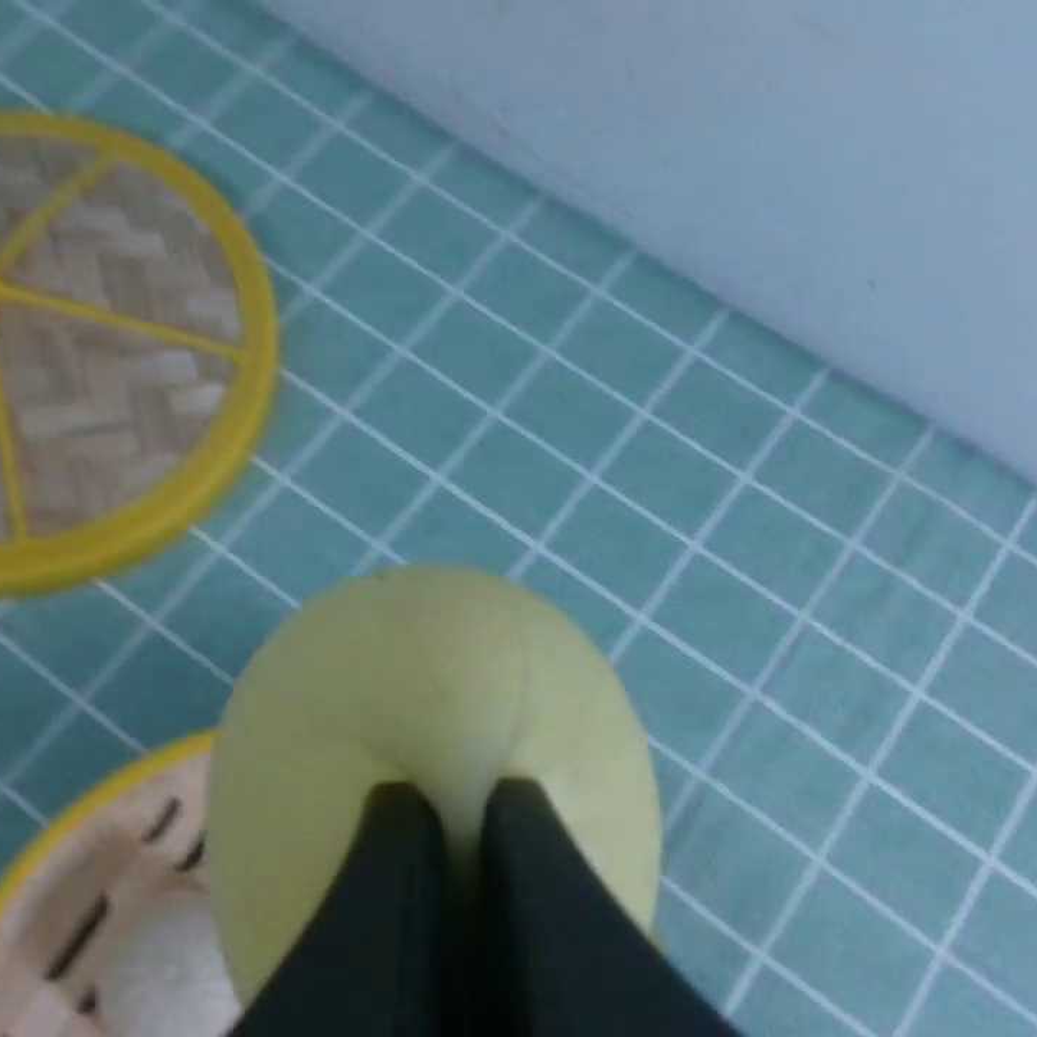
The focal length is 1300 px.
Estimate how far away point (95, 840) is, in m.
0.415
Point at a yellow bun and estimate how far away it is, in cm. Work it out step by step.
Position in the image: (432, 686)
Edges: (209, 807), (640, 726)
Apparent size = sqrt((640 - 209)^2 + (807 - 726)^2) = 439 px
Physical size: about 4.4 cm
Distance = focal length * physical size / apparent size = 1300 * 4.4 / 439 = 13.0 cm
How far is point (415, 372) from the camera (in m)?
0.552
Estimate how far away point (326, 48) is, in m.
0.614
